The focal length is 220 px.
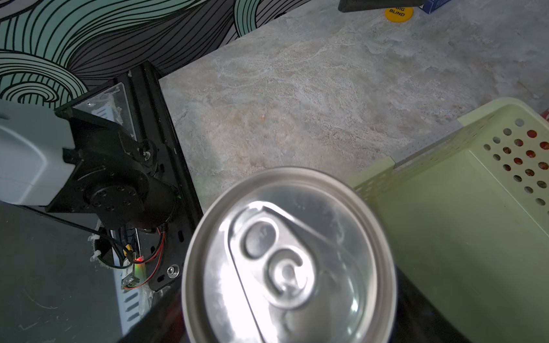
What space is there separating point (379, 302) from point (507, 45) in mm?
534

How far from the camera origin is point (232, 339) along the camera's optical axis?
6.8 centimetres

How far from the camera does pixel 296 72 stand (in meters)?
0.421

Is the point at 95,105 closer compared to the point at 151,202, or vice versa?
the point at 151,202

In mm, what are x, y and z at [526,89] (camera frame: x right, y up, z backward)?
(392, 118, -317)

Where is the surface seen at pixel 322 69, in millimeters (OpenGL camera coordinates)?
(93, 179, -411)

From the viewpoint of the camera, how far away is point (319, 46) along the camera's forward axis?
0.440 metres

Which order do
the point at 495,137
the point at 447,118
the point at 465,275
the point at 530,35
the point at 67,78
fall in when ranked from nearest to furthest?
the point at 465,275
the point at 495,137
the point at 447,118
the point at 530,35
the point at 67,78

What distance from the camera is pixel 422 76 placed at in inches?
14.25

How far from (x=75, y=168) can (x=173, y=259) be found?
153mm

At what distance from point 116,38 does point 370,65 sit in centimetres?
48.8

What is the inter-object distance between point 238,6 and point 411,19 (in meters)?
0.356

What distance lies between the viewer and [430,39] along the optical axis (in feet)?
1.301

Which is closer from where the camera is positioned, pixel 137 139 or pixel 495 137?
pixel 495 137

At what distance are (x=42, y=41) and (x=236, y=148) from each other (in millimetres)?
392

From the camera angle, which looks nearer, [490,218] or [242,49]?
[490,218]

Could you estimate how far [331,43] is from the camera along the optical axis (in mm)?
436

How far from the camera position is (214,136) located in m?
0.389

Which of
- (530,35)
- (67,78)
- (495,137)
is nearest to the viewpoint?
(495,137)

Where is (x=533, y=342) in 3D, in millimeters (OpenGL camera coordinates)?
(251, -155, -192)

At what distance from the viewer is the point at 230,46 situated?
499mm

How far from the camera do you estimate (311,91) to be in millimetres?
392

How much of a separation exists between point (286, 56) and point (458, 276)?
0.431 meters
